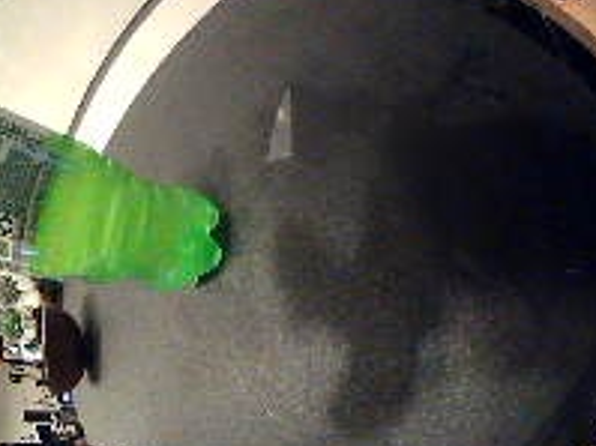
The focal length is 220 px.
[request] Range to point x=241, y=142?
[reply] Estimated at 17.6 cm.
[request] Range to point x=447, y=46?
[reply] Estimated at 10.7 cm.
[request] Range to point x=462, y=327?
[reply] Estimated at 7.8 cm.
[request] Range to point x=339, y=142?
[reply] Estimated at 13.0 cm.
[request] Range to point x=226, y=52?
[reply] Estimated at 26.2 cm.
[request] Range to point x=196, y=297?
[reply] Estimated at 15.6 cm.
